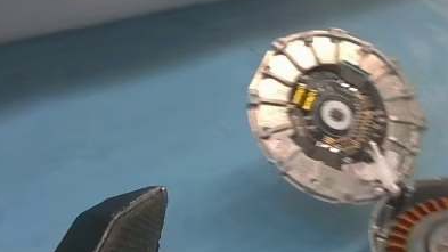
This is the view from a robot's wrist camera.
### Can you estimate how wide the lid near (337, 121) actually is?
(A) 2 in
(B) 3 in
(B)

